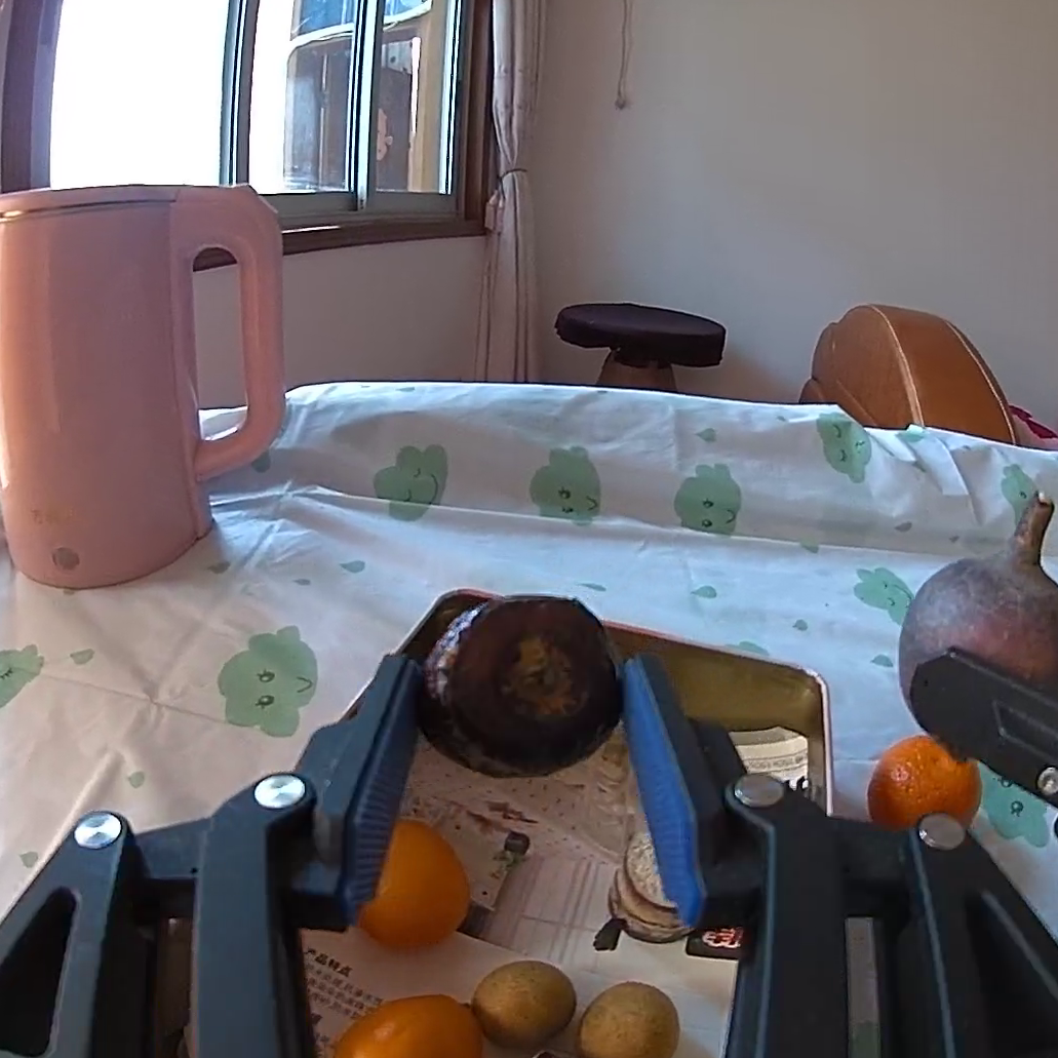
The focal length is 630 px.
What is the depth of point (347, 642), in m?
0.275
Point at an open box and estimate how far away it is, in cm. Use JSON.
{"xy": [821, 735], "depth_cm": 18.1}
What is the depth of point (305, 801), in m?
0.073
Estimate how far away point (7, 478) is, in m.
0.262
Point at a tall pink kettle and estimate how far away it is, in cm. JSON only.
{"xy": [118, 385], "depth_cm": 27.1}
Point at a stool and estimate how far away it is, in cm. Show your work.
Position in the image: (640, 340)
Edge pixels: (560, 340), (722, 354)
Span in pixels = √((722 - 560)² + (354 - 340)²) = 163 px
True span ≈ 55.2 cm
Depth = focal length · true span / span in pixels = 630 · 55.2 / 163 = 213.3 cm
